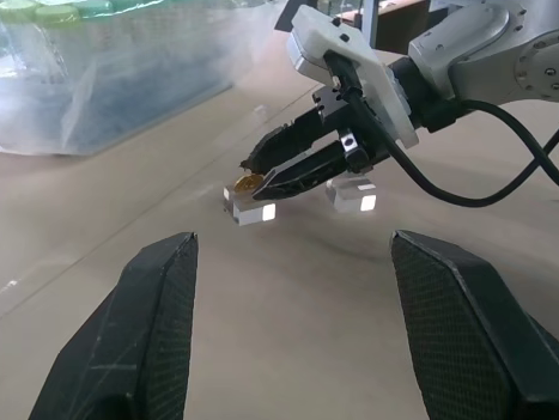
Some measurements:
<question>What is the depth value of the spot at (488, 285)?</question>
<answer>approximately 7.3 cm</answer>
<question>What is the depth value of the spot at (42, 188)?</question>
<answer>approximately 36.1 cm</answer>
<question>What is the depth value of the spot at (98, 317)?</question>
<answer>approximately 6.7 cm</answer>
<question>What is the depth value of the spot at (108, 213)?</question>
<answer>approximately 34.1 cm</answer>
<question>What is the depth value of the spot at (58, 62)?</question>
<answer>approximately 38.7 cm</answer>
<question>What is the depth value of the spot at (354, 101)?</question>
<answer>approximately 27.3 cm</answer>
